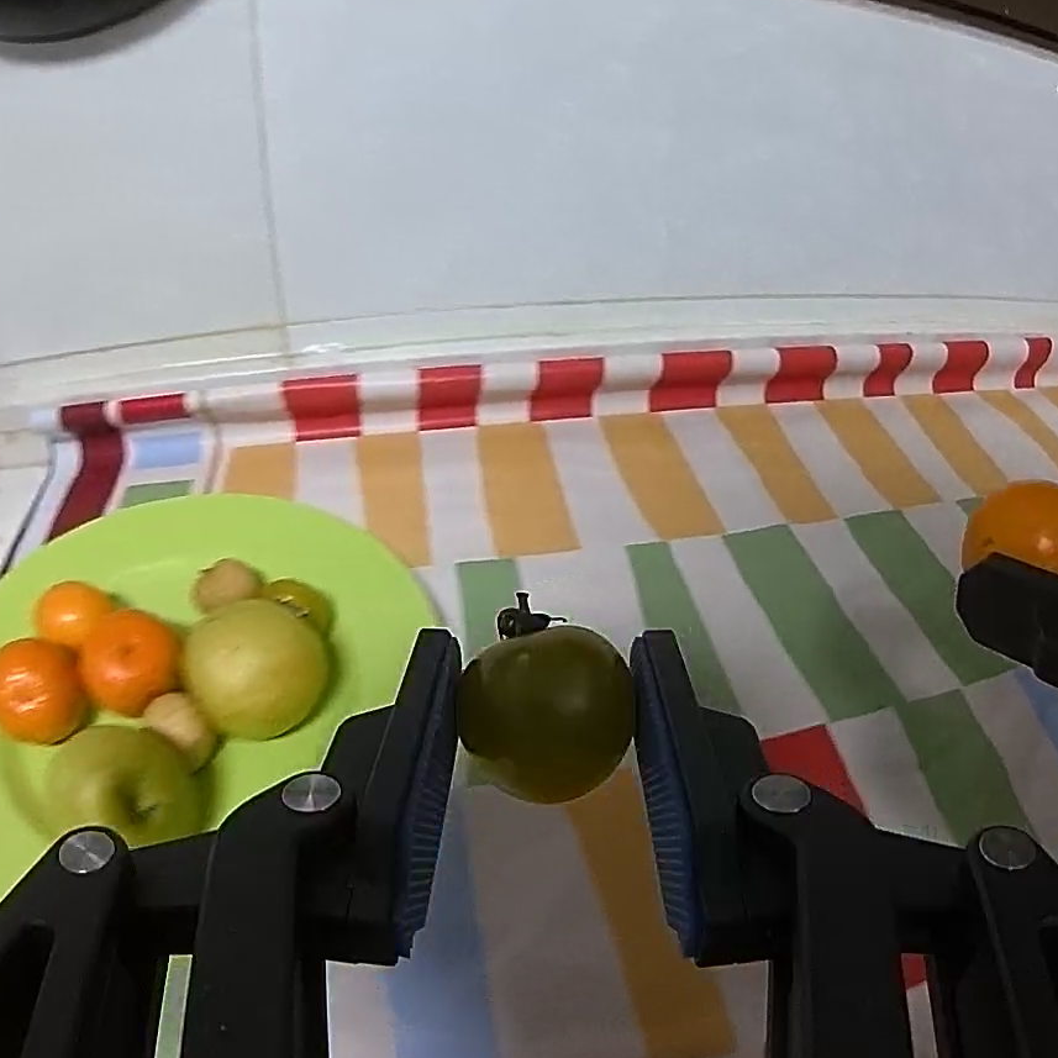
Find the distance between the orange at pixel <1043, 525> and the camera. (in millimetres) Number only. 129
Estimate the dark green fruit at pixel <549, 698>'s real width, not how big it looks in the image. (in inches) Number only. 1.1
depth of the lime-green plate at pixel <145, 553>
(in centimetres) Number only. 31.5
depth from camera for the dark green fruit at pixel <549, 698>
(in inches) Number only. 4.2
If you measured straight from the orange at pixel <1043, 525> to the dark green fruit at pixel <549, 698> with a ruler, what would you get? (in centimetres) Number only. 10.5
